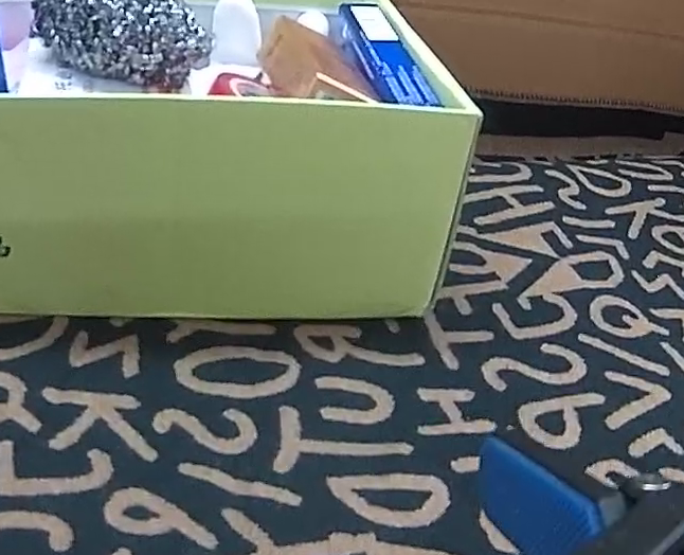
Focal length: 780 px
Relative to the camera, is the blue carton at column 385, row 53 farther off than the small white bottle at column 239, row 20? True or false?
False
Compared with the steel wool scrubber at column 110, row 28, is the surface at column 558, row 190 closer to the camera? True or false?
False
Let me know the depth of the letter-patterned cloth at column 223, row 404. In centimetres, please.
About 25cm
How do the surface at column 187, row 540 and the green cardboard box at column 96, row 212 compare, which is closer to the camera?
The surface at column 187, row 540
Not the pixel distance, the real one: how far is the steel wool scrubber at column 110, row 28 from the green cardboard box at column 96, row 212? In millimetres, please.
About 68mm
